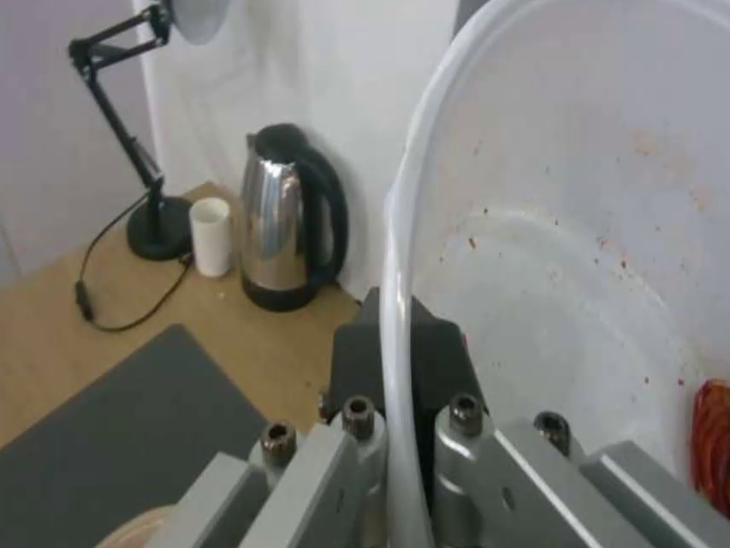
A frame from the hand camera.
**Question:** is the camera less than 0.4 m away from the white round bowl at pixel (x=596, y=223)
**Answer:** Yes

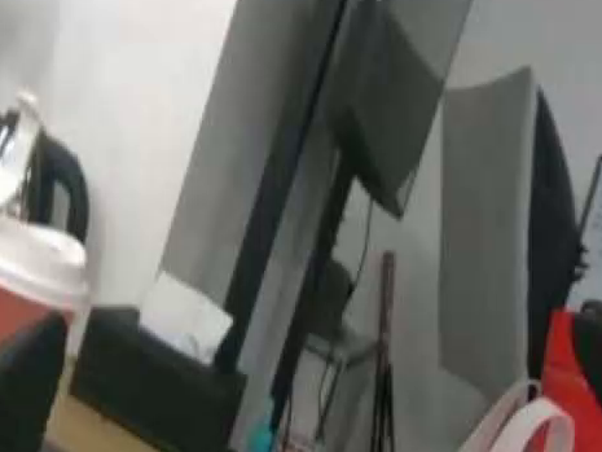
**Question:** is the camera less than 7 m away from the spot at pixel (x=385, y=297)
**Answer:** Yes

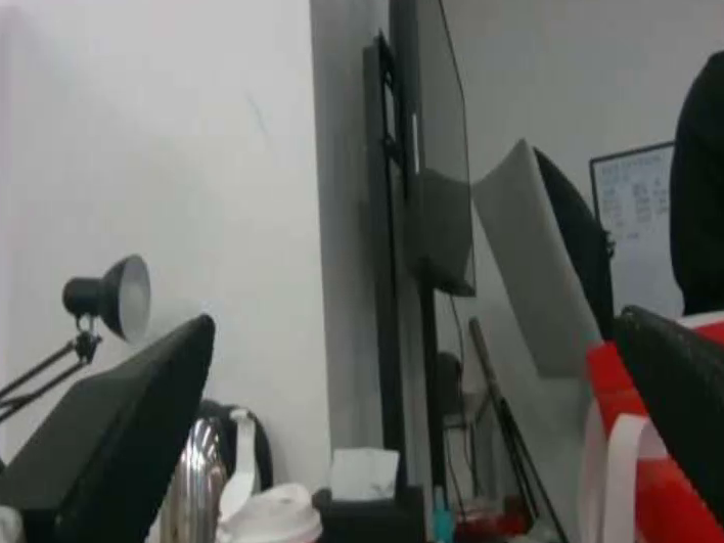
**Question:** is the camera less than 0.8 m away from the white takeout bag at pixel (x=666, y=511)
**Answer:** Yes

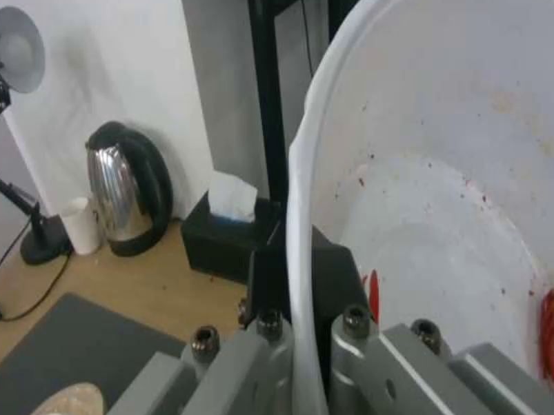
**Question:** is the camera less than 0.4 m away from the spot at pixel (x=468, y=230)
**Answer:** Yes

